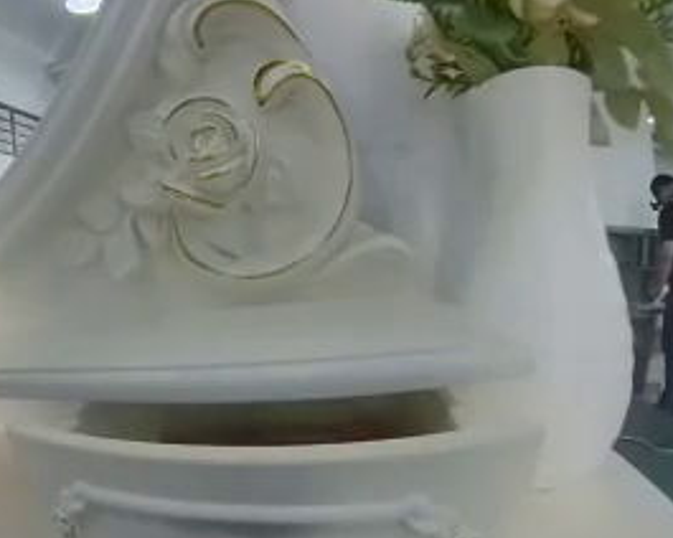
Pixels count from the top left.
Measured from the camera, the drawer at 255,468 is 4 inches away.
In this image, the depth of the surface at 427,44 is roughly 10 inches.
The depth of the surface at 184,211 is 9 inches.
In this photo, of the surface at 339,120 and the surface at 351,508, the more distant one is the surface at 339,120.
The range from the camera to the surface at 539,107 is 7 inches.
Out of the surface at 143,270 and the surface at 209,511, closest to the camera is the surface at 209,511.
